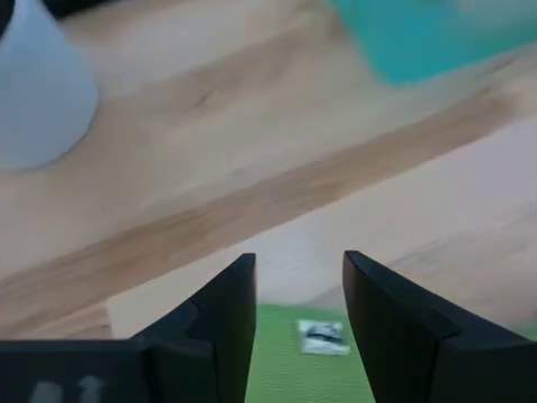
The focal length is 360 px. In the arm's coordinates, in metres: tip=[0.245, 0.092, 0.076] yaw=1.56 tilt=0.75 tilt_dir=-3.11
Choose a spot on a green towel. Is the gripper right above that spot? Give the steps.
Green towel: at (288, 344)
Where the gripper would land: (291, 303)
Error right in the image: about -0.003 m
Error up in the image: about -0.019 m
Image right, in the arm's axes = (cos(yaw), sin(yaw)) = (cos(1.56), sin(1.56)) = (0.011, 1.000)
Image up, in the arm's axes = (-sin(yaw), cos(yaw)) = (-1.000, 0.011)
Move = error right * image right + error up * image up = -0.003 * (0.011, 1.000) + (-0.019) * (-1.000, 0.011) = (0.019, -0.003) m
Target = tip + move = (0.245, 0.092) + (0.019, -0.003) = (0.264, 0.089) m
Distance to move = sqrt(0.019^2 + (-0.003)^2) = 0.019 m
Lined up (within 0.02 m)? 0.019 < 0.02, so yes
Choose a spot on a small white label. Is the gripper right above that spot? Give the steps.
Small white label: at (319, 334)
Where the gripper would land: (291, 303)
Error right in the image: about 0.012 m
Error up in the image: about -0.014 m
Image right, in the arm's axes = (cos(yaw), sin(yaw)) = (cos(1.56), sin(1.56)) = (0.011, 1.000)
Image up, in the arm's axes = (-sin(yaw), cos(yaw)) = (-1.000, 0.011)
Move = error right * image right + error up * image up = 0.012 * (0.011, 1.000) + (-0.014) * (-1.000, 0.011) = (0.014, 0.012) m
Target = tip + move = (0.245, 0.092) + (0.014, 0.012) = (0.259, 0.104) m
Distance to move = sqrt(0.014^2 + 0.012^2) = 0.018 m
Lined up (within 0.02 m)? 0.018 < 0.02, so yes
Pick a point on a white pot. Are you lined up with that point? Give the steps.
White pot: at (9, 95)
Where the gripper would land: (291, 303)
Error right in the image: about -0.139 m
Error up in the image: about 0.095 m
Image right, in the arm's axes = (cos(yaw), sin(yaw)) = (cos(1.56), sin(1.56)) = (0.011, 1.000)
Image up, in the arm's axes = (-sin(yaw), cos(yaw)) = (-1.000, 0.011)
Move = error right * image right + error up * image up = -0.139 * (0.011, 1.000) + 0.095 * (-1.000, 0.011) = (-0.097, -0.138) m
Target = tip + move = (0.245, 0.092) + (-0.097, -0.138) = (0.148, -0.046) m
Distance to move = sqrt((-0.097)^2 + (-0.138)^2) = 0.169 m
Lined up (within 0.02 m)? 0.169 >= 0.02, so no
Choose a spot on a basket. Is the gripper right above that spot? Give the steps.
Basket: at (462, 40)
Where the gripper would land: (291, 303)
Error right in the image: about 0.110 m
Error up in the image: about 0.157 m
Image right, in the arm's axes = (cos(yaw), sin(yaw)) = (cos(1.56), sin(1.56)) = (0.011, 1.000)
Image up, in the arm's axes = (-sin(yaw), cos(yaw)) = (-1.000, 0.011)
Move = error right * image right + error up * image up = 0.110 * (0.011, 1.000) + 0.157 * (-1.000, 0.011) = (-0.156, 0.112) m
Target = tip + move = (0.245, 0.092) + (-0.156, 0.112) = (0.089, 0.204) m
Distance to move = sqrt((-0.156)^2 + 0.112^2) = 0.192 m
Lined up (within 0.02 m)? 0.192 >= 0.02, so no
